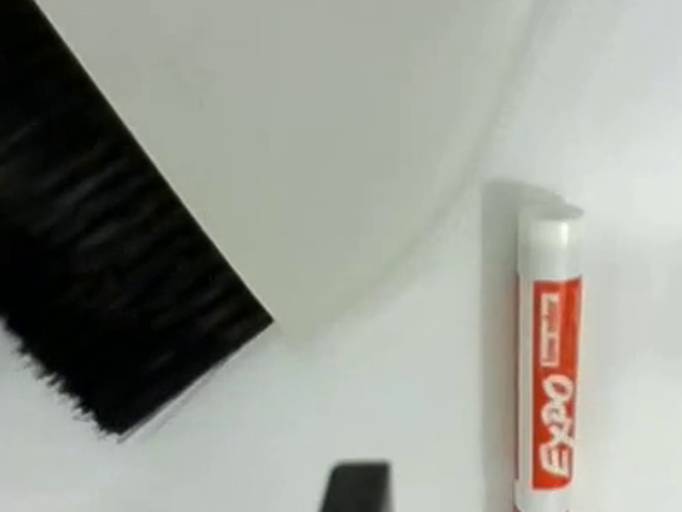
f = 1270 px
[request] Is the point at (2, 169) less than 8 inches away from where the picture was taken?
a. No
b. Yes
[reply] a.
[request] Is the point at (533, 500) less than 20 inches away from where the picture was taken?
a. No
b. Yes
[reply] b.
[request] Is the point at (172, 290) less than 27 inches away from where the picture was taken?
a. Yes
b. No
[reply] a.
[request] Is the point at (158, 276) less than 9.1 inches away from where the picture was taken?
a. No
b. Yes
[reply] a.
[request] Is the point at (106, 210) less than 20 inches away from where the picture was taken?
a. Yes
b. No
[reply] a.
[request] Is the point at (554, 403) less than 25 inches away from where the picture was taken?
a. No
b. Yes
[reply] b.
